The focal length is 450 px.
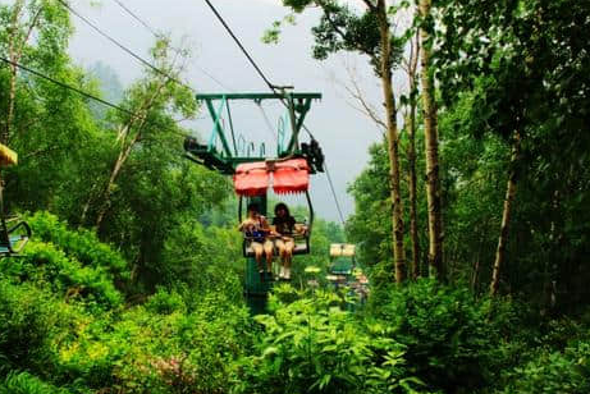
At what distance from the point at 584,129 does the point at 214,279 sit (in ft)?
106

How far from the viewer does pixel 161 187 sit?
24956 millimetres

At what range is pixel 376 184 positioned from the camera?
98.6 ft

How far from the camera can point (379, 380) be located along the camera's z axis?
401 centimetres

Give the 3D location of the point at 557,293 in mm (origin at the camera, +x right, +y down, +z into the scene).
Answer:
(10103, 3690, 18334)

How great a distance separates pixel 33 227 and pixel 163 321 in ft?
18.5

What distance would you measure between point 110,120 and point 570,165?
26930 mm

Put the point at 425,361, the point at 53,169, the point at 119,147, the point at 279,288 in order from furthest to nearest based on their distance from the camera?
the point at 119,147, the point at 53,169, the point at 425,361, the point at 279,288

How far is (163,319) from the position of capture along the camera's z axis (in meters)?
8.91

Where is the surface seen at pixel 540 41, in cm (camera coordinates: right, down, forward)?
(187, -119, 348)

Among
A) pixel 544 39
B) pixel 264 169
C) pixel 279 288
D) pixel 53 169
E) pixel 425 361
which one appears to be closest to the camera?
pixel 544 39

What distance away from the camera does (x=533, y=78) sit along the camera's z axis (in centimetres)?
351

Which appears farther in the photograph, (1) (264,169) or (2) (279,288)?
(1) (264,169)

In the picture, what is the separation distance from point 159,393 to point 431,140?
6.39 meters

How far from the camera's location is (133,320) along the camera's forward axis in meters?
9.52

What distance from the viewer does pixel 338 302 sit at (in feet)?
15.7

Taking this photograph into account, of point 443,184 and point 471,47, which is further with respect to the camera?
point 443,184

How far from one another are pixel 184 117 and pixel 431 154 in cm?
1864

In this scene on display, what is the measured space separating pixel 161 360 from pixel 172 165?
69.4ft

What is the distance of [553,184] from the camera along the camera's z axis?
3.60m

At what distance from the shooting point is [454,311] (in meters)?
6.85

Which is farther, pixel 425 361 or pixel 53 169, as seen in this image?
pixel 53 169

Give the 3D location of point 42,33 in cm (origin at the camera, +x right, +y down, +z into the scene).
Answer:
(-983, -635, 1685)
